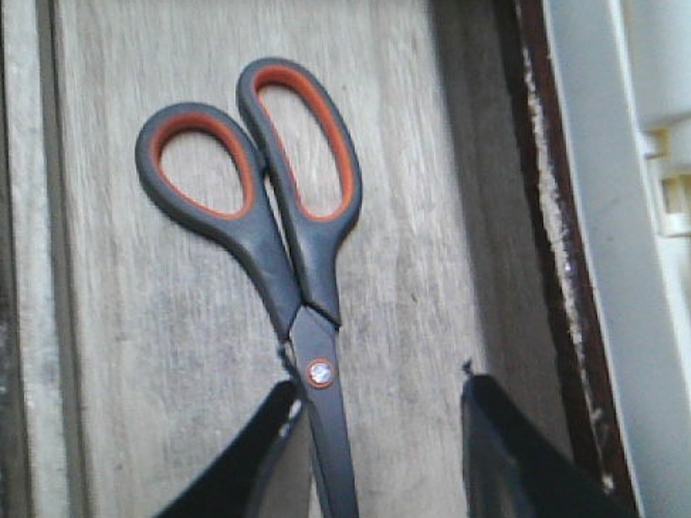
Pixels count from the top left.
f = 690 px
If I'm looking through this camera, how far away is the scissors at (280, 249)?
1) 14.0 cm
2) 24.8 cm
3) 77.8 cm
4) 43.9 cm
2

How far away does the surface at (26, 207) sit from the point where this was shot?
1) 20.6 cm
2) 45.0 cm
1

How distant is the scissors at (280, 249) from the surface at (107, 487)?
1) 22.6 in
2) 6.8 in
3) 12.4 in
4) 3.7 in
4

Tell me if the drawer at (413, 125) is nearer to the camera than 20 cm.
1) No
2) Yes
1

